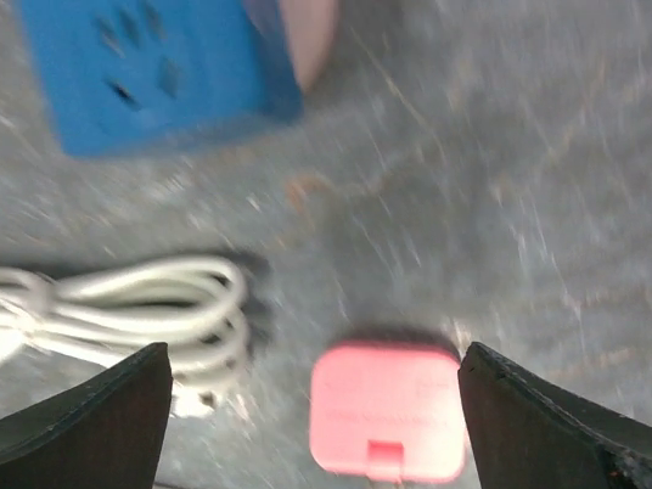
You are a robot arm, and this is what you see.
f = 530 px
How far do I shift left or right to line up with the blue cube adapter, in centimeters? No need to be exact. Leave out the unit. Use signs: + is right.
-4

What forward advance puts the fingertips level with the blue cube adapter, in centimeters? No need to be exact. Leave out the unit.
4

